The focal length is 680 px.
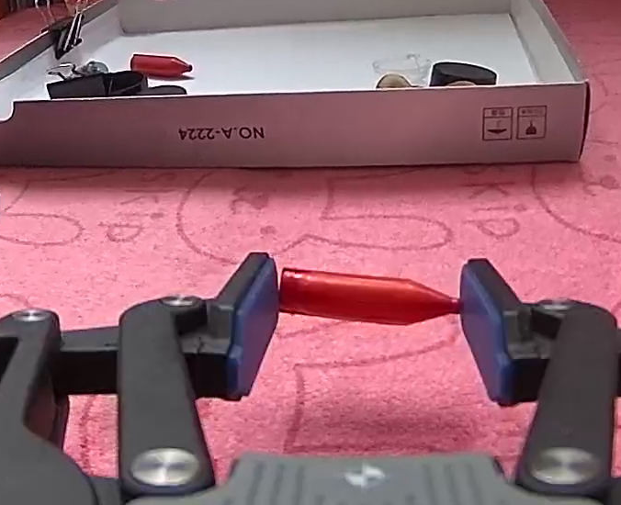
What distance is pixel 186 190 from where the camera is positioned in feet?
0.933

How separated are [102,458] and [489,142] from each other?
19.1 cm

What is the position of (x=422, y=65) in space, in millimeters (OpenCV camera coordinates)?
(63, -105, 372)

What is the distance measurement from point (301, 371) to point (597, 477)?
0.456 ft

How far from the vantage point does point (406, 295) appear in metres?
0.146

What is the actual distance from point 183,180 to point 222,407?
13.1 centimetres

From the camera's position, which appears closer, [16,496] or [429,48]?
[16,496]

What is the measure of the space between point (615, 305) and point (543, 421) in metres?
0.145

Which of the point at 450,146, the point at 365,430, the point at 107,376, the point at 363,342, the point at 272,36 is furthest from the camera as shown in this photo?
the point at 272,36

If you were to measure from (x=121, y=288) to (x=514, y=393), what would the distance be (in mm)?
163

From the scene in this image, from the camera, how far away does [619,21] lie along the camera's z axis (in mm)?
427

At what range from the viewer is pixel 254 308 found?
0.117 metres

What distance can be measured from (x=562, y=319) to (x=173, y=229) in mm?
188

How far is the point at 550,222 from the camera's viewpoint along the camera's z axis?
0.239 metres

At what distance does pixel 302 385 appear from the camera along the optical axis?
0.191 metres

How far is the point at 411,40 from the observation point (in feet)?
1.365

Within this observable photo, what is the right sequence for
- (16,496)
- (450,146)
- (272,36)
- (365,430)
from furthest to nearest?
(272,36), (450,146), (365,430), (16,496)

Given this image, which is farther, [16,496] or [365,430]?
[365,430]

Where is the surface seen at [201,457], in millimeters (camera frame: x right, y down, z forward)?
(-11, 21, 66)

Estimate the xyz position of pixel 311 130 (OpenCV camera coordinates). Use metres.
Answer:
(0.000, -0.050, 0.279)

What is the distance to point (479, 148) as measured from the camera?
0.273m

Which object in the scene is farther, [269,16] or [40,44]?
[269,16]

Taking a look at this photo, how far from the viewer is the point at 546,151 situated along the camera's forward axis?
270 millimetres
